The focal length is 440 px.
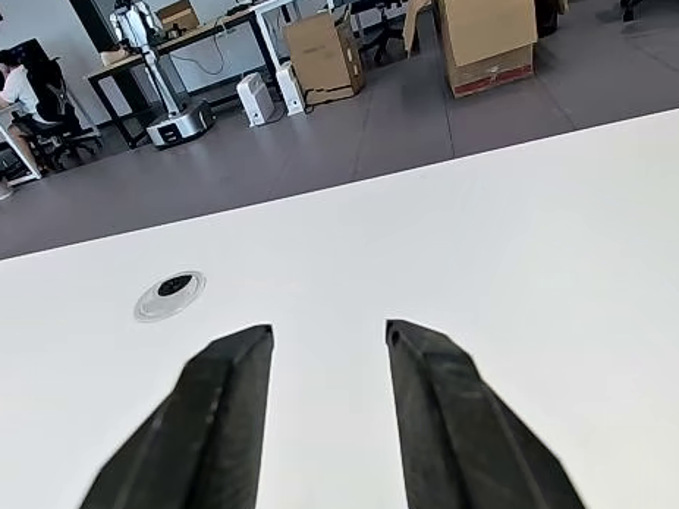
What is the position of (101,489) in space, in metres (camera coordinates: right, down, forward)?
(-0.032, 0.031, 0.058)

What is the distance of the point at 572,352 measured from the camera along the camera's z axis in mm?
189

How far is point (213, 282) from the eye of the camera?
333mm

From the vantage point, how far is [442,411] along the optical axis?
6.2 centimetres

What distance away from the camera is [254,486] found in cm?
7.8

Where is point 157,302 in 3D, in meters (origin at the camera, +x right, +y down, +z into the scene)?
(-0.137, 0.037, 0.335)

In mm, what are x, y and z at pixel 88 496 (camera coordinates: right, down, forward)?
(-33, 32, 58)

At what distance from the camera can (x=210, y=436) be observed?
0.201ft

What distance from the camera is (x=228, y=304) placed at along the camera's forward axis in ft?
0.997

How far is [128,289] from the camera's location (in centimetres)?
36.7

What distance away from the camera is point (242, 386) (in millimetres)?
74

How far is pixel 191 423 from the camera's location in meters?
0.063
